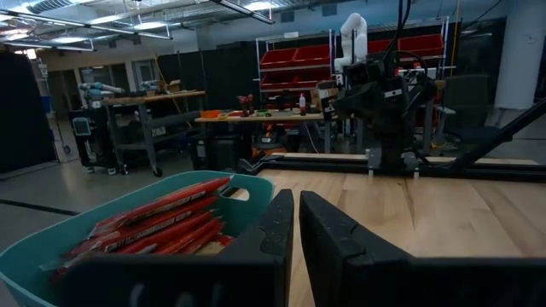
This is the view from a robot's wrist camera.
Is pixel (37, 188) further away from the camera than pixel (142, 20)? Return a boolean.
Answer: False
How far is pixel (58, 136) away from pixel (142, 20) (m)?
Answer: 2.63 metres.
Which one is closer to the lens, pixel (67, 22) or pixel (19, 71), in this image?
Answer: Pixel (19, 71).
Need depth of pixel (58, 136) from the camera. Use m.
Answer: 4.78 metres.
